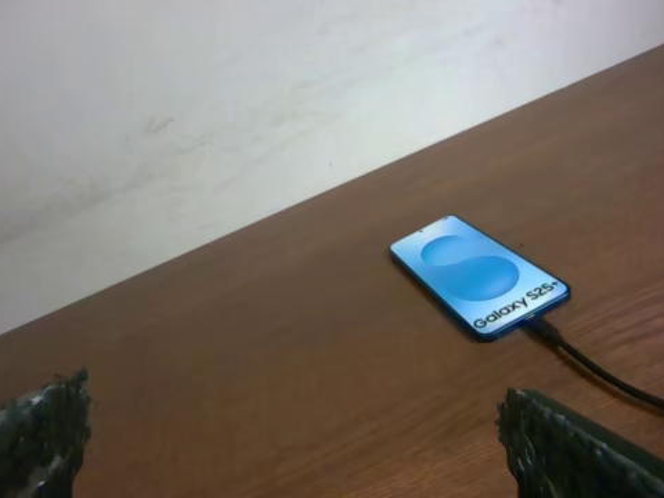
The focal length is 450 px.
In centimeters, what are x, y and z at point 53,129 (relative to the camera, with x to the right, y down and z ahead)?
(-33.7, -14.5, 51.9)

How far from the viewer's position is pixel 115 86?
0.516 m

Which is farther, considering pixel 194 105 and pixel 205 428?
pixel 194 105

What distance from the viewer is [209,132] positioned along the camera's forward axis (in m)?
0.566

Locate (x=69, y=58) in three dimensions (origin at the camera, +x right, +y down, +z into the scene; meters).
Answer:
(-0.300, -0.218, 0.492)

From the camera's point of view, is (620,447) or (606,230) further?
(606,230)

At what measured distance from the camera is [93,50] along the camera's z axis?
1.624 ft

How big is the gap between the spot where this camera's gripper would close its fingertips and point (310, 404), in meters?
0.242

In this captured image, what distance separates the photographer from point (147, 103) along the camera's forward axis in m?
0.533

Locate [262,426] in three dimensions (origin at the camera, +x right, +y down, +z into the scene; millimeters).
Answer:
(-51, 128, 321)

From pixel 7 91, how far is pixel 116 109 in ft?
0.391

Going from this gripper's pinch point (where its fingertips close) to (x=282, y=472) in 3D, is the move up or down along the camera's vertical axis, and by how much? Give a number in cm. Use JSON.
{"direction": "down", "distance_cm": 10.9}

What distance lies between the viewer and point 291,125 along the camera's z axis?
1.928 feet

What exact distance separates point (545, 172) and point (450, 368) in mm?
277

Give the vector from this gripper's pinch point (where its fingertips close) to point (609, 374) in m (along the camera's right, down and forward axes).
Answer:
(0.167, 0.039, 0.173)

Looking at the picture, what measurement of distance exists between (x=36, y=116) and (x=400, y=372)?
50.4 cm

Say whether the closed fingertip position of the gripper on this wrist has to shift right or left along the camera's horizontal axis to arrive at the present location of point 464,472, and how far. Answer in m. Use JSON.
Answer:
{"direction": "right", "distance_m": 0.079}

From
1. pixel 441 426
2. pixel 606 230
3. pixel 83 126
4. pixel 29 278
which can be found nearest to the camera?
pixel 441 426

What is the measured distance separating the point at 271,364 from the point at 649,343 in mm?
262

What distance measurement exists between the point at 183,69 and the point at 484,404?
481 mm

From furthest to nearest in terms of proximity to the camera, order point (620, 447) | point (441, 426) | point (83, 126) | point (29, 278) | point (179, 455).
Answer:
point (29, 278)
point (83, 126)
point (179, 455)
point (441, 426)
point (620, 447)

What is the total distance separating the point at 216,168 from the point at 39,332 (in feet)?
1.056

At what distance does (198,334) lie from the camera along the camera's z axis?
447 millimetres

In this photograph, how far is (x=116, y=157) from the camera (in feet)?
1.805

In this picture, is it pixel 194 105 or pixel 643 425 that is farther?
pixel 194 105

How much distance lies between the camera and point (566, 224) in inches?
15.73

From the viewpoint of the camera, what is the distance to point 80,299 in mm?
616
